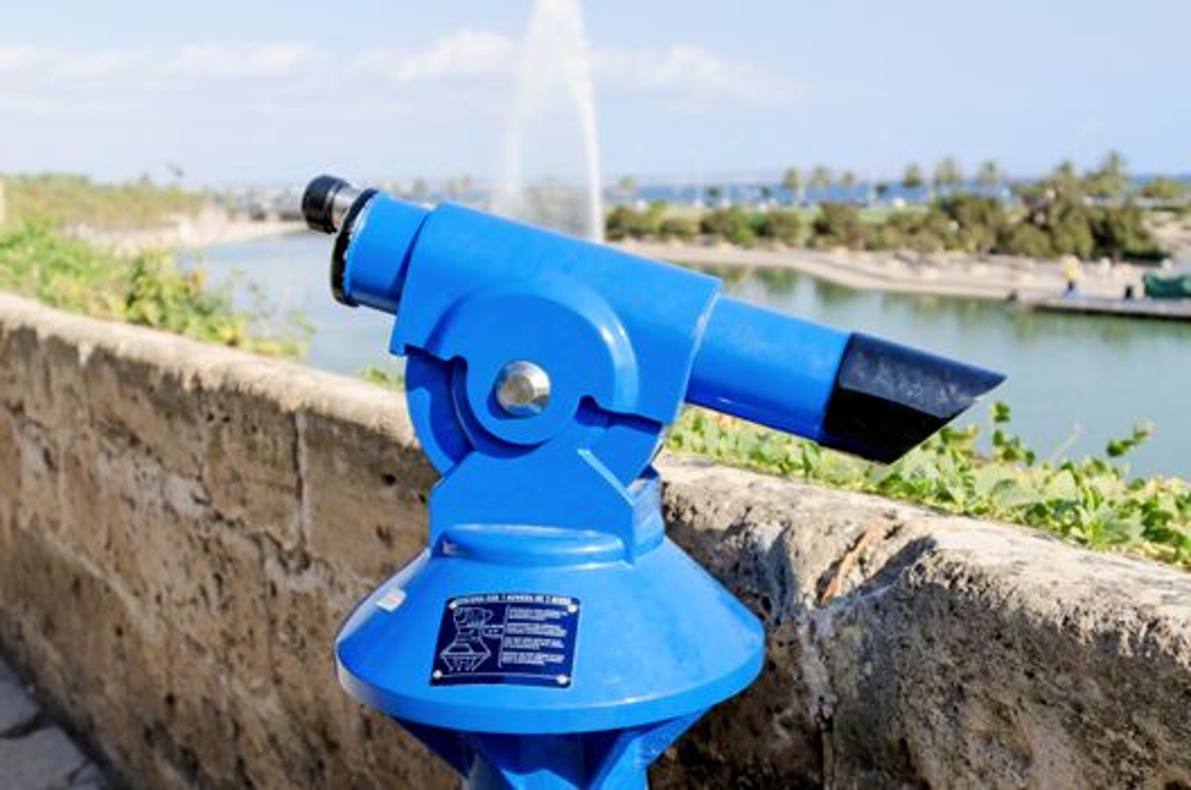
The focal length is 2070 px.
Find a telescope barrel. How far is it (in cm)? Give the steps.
Location: (729, 339)
Edges: (303, 211), (966, 407)
Apparent size = √((966 - 303)² + (407 - 211)²) = 691 px
Actual size ≈ 65.0 cm
Distance = focal length × actual size / apparent size = 2070 × 65.0 / 691 = 194.7 cm
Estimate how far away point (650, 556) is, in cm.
195.4
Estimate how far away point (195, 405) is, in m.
2.305
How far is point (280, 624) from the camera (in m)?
2.267
